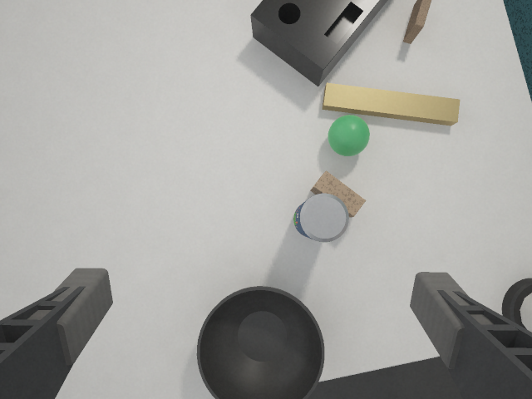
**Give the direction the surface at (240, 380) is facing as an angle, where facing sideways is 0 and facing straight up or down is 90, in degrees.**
42 degrees

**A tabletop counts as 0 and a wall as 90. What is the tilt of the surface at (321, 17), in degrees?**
0 degrees

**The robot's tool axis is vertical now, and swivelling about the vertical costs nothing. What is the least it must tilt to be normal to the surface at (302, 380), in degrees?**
66 degrees

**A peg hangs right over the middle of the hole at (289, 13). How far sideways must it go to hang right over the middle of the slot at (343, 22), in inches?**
3 in

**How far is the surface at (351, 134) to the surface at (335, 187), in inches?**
3 in

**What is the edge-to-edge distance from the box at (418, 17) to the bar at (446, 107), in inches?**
3 in

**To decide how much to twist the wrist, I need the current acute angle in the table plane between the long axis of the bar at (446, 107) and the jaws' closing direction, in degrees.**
7 degrees

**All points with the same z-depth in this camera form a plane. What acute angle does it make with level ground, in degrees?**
4 degrees

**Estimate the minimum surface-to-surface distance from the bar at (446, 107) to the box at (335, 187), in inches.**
4 in

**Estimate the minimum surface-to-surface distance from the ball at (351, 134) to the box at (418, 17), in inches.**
6 in

